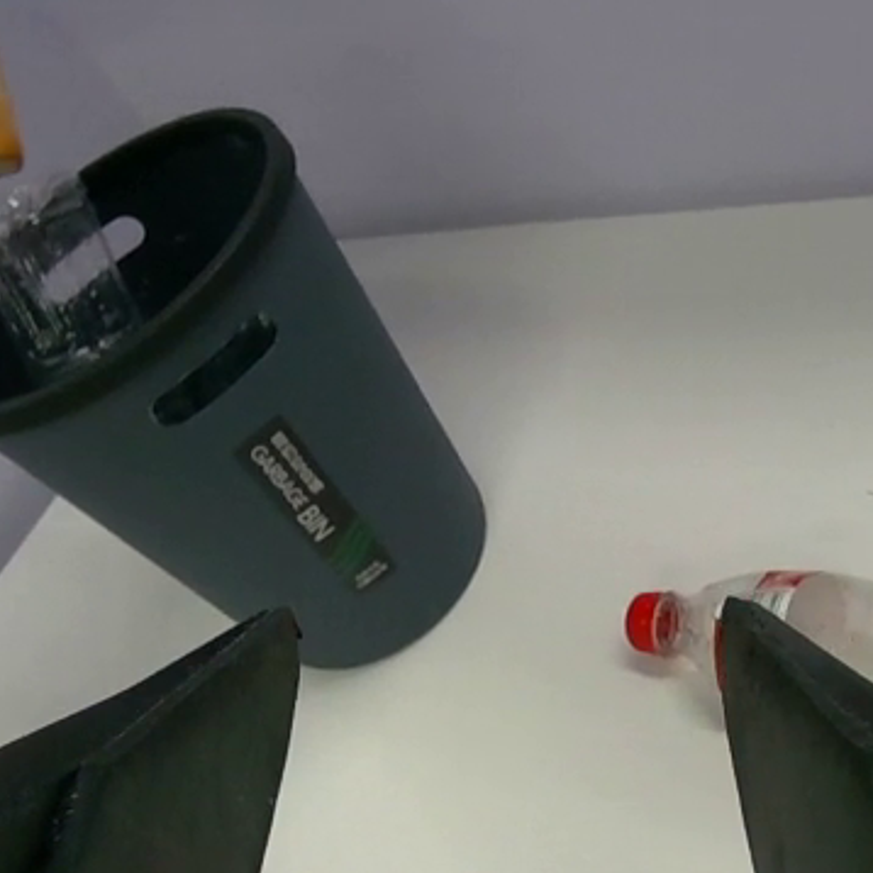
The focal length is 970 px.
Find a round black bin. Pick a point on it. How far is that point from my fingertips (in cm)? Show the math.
Where the fingertips would meet: at (507, 626), depth ≈ 14.9 cm
Round black bin: at (252, 440), depth ≈ 40.9 cm
Forward = object depth - fingertip depth = 40.9 - 14.9 = 26.0 cm
Right of the fingertips ≈ -11.7 cm
Down from the fingertips ≈ -4.5 cm
Total distance = √(forward² + right² + down²) = √(26.0² + (-11.7)² + (-4.5)²) = 28.9 cm
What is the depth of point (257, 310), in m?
0.387
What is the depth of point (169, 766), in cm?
9.8
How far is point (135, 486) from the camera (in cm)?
40.5
